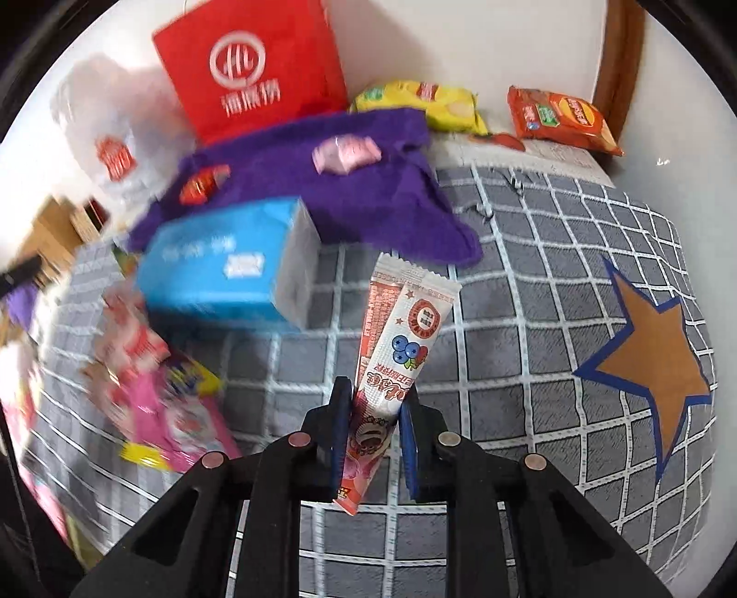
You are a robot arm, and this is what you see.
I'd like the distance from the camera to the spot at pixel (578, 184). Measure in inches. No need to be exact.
About 10 inches from the camera.
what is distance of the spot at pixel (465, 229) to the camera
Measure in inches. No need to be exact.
Depth: 9 inches.
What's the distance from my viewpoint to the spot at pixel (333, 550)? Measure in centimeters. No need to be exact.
13 centimeters, roughly.
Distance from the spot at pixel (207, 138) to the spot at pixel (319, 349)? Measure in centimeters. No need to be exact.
I get 42 centimeters.
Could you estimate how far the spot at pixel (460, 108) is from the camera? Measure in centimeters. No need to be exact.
31 centimeters, roughly.
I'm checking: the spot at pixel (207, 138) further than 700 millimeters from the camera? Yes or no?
No.
